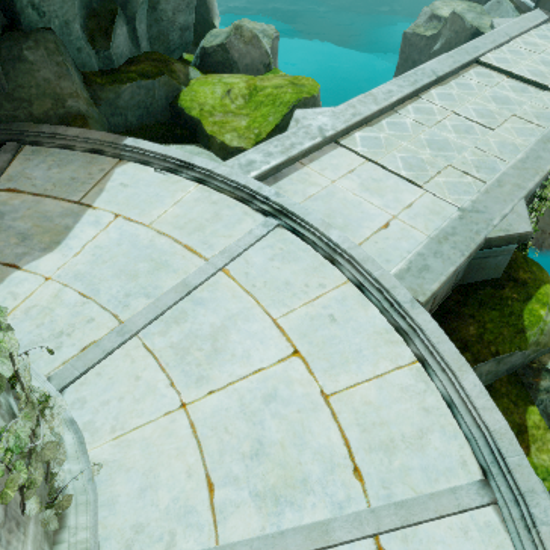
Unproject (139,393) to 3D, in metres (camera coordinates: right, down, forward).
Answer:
(-1.44, 1.27, 5.44)

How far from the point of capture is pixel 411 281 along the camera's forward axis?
651 centimetres

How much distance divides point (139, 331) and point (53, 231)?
90.5 inches

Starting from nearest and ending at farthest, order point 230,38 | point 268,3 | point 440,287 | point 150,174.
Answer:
point 440,287
point 150,174
point 230,38
point 268,3

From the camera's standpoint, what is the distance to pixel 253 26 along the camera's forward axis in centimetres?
1380

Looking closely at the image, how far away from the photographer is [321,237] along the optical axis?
7077mm

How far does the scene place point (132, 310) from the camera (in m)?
6.22

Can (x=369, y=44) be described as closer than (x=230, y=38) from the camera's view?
No

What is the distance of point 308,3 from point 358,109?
128 feet

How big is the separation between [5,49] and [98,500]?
294 inches

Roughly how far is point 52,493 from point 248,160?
18.6ft

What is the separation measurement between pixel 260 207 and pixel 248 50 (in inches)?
270

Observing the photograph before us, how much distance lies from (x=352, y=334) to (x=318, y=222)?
1953 millimetres

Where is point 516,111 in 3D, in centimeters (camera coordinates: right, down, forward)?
(559, -380, 1059)

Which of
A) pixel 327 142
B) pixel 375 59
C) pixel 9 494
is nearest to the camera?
pixel 9 494

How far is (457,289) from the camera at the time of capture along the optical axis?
802 centimetres

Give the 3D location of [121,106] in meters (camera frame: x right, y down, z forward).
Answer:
(-3.06, -3.42, 9.94)

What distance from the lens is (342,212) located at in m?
7.84

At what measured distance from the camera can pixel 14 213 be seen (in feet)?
24.2

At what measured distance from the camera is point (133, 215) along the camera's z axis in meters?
7.46

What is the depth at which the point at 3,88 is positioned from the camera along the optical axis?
8.48 meters

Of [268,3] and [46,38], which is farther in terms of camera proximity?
[268,3]
